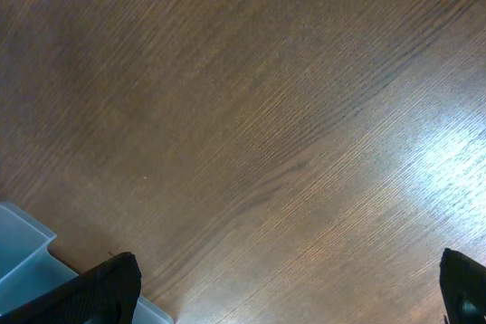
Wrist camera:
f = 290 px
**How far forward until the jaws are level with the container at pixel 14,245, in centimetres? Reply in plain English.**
16.7 cm along the approach axis.

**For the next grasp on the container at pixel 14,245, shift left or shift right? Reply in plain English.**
Should be left.

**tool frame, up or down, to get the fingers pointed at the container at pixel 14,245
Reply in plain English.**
The gripper should go down.

